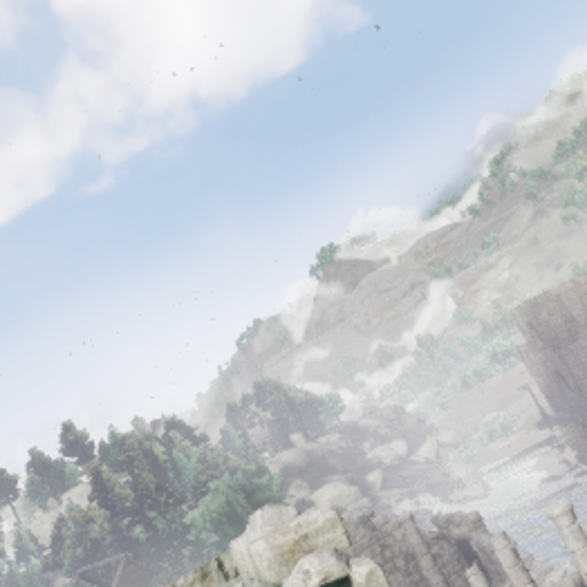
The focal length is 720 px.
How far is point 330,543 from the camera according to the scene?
19.5 feet

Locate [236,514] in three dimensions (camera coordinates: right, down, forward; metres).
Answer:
(-5.60, 20.72, 65.25)

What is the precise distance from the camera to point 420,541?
83.9 ft

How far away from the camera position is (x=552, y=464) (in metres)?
68.1

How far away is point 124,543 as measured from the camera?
71.4 metres

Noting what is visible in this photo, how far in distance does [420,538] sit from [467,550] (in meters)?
3.64

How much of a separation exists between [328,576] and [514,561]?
15443 millimetres

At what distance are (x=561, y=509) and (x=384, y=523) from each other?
13014 millimetres

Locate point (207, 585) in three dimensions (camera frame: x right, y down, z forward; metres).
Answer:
(-1.05, 3.48, 8.24)

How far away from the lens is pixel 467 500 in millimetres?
65627

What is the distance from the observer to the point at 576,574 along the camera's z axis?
2242 cm

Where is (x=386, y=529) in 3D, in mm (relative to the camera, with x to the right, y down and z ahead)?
(3457, 9347, 28021)

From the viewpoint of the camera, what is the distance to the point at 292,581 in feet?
18.3

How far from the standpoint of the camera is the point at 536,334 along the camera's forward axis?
269 ft

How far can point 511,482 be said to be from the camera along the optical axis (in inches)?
2692
